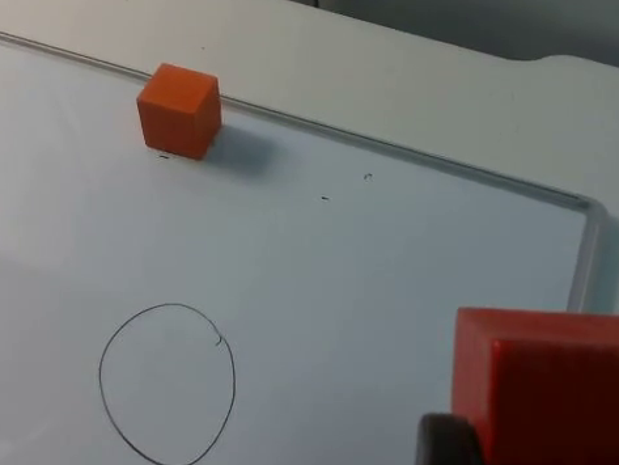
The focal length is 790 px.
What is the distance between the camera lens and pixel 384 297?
57.9 centimetres

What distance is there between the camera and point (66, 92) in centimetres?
71.3

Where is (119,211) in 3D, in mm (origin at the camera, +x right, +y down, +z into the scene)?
(-147, -16, 627)

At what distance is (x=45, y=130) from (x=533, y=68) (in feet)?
1.446

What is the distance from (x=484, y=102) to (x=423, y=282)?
8.41 inches

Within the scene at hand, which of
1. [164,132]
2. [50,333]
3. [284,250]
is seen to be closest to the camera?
[50,333]

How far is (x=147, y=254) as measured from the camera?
60.0 centimetres

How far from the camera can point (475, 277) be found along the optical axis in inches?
23.33

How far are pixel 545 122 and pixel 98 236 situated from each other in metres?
0.392

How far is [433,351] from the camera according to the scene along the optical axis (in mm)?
552

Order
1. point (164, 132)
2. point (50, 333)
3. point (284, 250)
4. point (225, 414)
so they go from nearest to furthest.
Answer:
point (225, 414), point (50, 333), point (284, 250), point (164, 132)

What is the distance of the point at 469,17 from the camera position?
0.819 m

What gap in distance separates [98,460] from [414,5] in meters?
0.557

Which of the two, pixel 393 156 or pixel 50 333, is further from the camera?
pixel 393 156

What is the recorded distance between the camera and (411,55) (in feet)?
2.488

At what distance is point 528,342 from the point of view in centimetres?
10.7

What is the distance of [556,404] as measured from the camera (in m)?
0.105

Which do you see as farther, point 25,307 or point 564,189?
point 564,189

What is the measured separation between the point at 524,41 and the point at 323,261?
36.8 centimetres

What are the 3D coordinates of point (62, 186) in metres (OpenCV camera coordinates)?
(-0.196, -0.036, 0.644)

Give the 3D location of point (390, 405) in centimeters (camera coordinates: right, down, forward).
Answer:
(5.4, 11.5, 52.6)

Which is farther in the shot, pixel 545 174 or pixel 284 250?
pixel 545 174

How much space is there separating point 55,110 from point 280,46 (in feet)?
0.701
